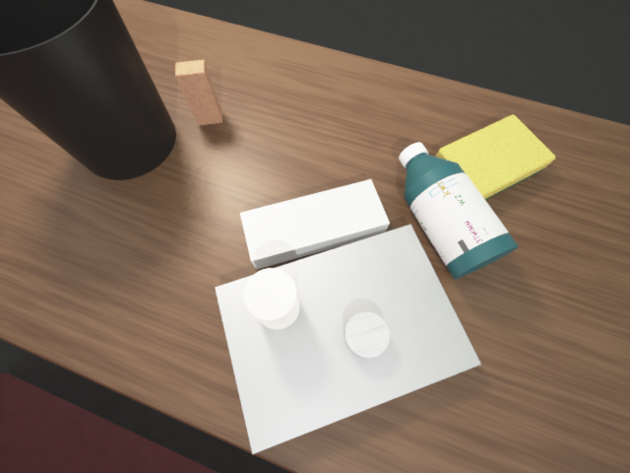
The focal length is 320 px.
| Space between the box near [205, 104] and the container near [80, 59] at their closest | 2.6 centimeters |
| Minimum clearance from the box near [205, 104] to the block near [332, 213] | 15.4 centimeters |
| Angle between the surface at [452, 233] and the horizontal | 49 degrees |
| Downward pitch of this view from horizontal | 67 degrees |
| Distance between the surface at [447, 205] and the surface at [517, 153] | 14.3 centimeters |
